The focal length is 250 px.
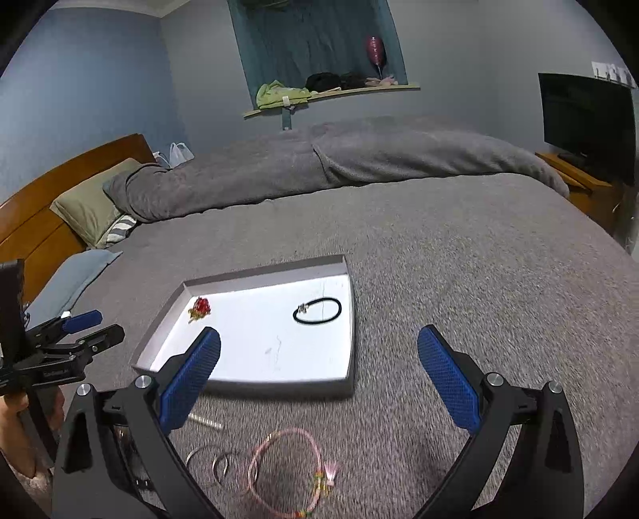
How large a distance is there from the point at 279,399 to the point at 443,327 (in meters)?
0.184

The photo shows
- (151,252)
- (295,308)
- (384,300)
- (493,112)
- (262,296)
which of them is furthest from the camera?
(493,112)

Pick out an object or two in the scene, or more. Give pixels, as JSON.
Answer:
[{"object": "pink bead necklace", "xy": [285, 471]}]

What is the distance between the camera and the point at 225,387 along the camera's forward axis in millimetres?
208

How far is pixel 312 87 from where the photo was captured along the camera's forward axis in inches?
71.35

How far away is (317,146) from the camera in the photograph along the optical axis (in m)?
0.716

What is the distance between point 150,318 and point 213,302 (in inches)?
5.71

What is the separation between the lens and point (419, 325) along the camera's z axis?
24.4 centimetres

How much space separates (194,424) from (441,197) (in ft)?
1.958

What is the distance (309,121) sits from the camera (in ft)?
6.391

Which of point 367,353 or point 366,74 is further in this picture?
point 366,74

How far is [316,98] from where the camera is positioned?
5.984ft

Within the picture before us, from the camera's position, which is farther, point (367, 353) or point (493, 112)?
point (493, 112)

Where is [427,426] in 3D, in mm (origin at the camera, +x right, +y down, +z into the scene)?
(90, 135, 152)

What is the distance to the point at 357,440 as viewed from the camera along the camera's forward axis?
6.32 inches

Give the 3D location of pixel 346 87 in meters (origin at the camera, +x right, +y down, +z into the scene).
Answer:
(0.275, -1.606, 1.834)

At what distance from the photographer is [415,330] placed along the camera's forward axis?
0.789 ft

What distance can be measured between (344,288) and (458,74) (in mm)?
2411
